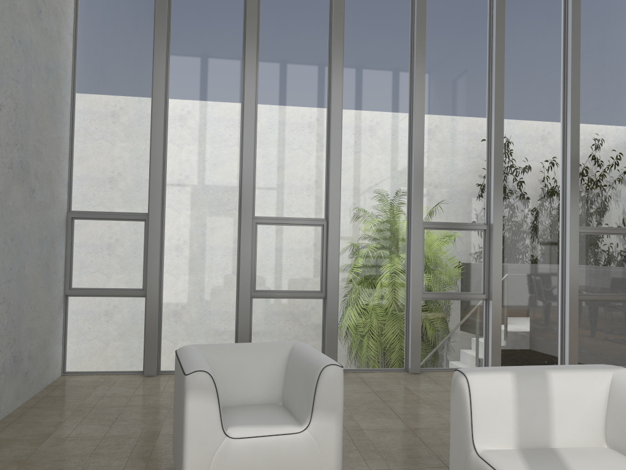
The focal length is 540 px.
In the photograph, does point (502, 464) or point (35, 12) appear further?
point (35, 12)

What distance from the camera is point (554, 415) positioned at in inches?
103

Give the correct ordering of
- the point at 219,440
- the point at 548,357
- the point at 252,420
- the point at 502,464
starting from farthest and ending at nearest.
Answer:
the point at 548,357, the point at 252,420, the point at 219,440, the point at 502,464

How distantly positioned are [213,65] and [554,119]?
387cm

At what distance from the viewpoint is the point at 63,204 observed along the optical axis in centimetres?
528

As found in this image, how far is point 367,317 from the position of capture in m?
5.84

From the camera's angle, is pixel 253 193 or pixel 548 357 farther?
pixel 548 357

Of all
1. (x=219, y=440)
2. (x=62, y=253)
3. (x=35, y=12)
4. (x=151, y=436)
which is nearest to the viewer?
(x=219, y=440)

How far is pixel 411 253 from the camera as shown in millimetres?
5847

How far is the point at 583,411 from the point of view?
8.70ft

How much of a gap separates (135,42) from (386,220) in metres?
3.21

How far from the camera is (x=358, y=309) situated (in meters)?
5.82

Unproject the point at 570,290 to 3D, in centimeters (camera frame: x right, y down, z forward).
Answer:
(287, 63, 606)

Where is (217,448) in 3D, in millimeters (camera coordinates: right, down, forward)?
(-457, 1027, 2606)

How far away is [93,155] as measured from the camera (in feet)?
18.0

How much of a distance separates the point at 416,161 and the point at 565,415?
142 inches

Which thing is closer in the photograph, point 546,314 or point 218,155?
point 218,155

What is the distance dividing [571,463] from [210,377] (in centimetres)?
166

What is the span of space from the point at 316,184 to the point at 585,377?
141 inches

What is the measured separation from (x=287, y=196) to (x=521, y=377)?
351 centimetres

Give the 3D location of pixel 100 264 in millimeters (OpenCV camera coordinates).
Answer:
(-2138, 298, 5456)

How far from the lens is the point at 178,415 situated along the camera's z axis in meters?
2.78

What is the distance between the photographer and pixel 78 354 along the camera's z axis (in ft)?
17.7
